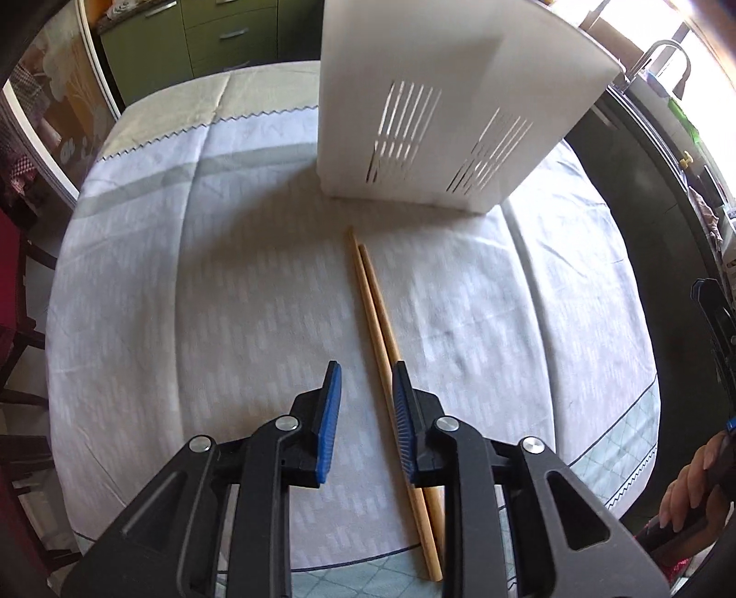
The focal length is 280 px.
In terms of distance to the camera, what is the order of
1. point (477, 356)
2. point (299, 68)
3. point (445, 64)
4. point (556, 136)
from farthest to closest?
1. point (299, 68)
2. point (477, 356)
3. point (556, 136)
4. point (445, 64)

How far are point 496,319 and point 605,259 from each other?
0.187m

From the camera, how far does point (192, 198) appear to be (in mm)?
168

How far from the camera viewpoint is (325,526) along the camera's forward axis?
0.400ft

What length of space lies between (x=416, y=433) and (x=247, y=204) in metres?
0.172

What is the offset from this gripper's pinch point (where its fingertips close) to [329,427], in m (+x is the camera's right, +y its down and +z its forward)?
(-0.012, 0.006, -0.045)

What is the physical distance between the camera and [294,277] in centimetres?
16.3

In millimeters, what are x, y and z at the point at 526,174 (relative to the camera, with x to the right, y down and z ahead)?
(105, -83, 150)

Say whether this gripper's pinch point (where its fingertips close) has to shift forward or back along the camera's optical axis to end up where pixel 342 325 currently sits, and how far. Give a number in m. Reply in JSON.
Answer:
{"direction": "forward", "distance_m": 0.029}

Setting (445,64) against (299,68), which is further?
(299,68)

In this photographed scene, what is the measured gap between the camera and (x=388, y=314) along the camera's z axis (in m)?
0.165

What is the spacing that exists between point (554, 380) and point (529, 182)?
0.615 feet

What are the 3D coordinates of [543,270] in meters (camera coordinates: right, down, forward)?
(0.145, -0.025, 0.197)

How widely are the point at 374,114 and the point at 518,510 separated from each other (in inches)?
6.45

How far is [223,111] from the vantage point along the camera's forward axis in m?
0.201

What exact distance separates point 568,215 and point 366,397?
0.266m

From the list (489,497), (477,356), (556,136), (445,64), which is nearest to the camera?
(489,497)

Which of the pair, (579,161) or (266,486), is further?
(579,161)

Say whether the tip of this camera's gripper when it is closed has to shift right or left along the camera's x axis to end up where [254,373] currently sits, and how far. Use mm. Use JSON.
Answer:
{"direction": "left", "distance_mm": 61}

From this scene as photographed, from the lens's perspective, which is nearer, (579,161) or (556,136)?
(556,136)

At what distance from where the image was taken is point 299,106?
0.214m

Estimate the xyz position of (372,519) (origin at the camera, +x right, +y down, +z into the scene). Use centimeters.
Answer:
(0.4, 12.4, 12.7)

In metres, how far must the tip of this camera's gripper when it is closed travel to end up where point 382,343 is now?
0.030

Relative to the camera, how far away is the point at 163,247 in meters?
0.154

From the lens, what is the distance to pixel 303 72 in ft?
0.776

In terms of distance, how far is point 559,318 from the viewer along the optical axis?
186 millimetres
